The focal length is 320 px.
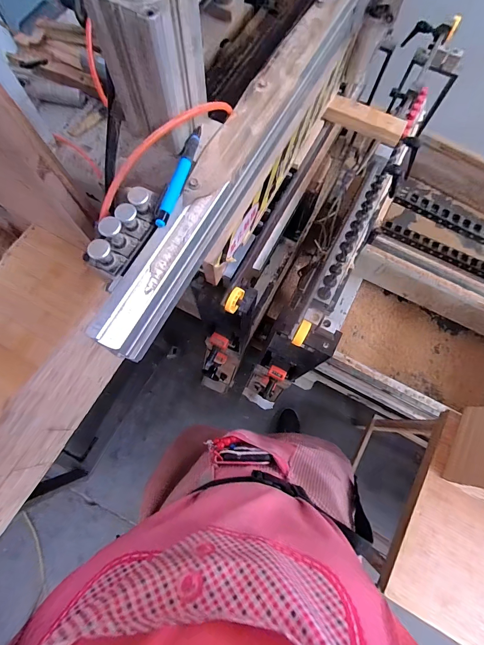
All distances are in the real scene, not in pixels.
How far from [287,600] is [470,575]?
2.458 feet

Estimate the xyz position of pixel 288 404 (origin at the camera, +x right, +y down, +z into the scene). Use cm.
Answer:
(20.6, 36.0, 139.4)

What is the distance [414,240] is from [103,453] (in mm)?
1629

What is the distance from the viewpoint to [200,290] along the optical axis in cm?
67.7

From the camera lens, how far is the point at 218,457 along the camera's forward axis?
0.487 m

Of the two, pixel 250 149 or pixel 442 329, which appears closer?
pixel 250 149

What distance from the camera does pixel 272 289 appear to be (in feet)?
3.449

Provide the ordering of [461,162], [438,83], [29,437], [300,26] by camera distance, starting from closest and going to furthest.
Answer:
1. [300,26]
2. [29,437]
3. [438,83]
4. [461,162]

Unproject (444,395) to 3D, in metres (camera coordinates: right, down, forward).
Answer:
(0.900, 0.325, 1.409)

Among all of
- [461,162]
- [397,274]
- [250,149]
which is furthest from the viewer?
[461,162]

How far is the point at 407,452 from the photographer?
1.310 meters

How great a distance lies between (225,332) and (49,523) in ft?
3.171

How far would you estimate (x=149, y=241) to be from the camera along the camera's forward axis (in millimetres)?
310

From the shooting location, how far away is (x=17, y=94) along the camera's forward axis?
681mm

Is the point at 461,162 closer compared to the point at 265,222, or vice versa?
the point at 265,222

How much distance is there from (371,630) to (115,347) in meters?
0.276

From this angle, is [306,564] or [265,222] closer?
[306,564]

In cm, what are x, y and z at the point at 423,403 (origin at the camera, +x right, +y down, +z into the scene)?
(65.9, 29.4, 115.1)

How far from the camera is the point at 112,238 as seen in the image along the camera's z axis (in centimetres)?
29.2

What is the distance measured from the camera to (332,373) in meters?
1.219

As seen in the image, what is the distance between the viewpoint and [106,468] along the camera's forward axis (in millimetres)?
1245

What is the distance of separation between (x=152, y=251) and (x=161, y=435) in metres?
1.249

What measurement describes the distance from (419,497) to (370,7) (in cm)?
93.8
